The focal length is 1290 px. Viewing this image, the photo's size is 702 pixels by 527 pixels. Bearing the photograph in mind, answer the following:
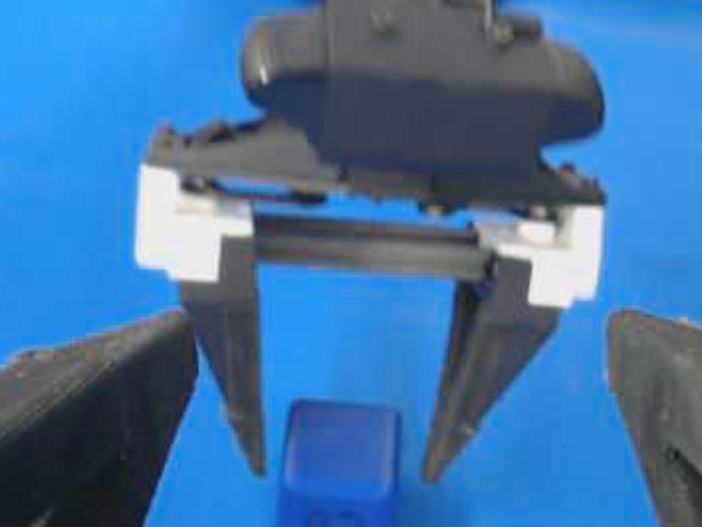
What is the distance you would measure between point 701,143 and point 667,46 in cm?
9.1

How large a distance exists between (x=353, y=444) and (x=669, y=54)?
383mm

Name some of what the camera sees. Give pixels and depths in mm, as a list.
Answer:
- block [338, 474]: 436 mm

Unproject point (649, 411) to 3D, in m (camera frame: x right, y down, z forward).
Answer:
(0.034, 0.017, 0.144)

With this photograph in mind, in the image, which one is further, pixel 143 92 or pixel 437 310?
pixel 143 92

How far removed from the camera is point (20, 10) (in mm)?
695

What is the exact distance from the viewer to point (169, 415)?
0.496ft

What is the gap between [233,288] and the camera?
0.341 meters

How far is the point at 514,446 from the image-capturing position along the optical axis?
0.503 metres

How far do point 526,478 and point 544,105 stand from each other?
8.95 inches

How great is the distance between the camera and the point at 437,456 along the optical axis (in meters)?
0.404

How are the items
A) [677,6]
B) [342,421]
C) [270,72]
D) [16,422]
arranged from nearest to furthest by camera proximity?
[16,422]
[270,72]
[342,421]
[677,6]

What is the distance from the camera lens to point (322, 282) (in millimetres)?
563

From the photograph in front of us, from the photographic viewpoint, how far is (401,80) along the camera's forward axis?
0.963 ft

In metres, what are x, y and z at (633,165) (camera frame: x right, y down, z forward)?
(0.144, -0.050, 0.651)

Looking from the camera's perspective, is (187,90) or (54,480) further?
(187,90)

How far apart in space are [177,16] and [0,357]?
266 millimetres

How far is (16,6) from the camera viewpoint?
2.289ft
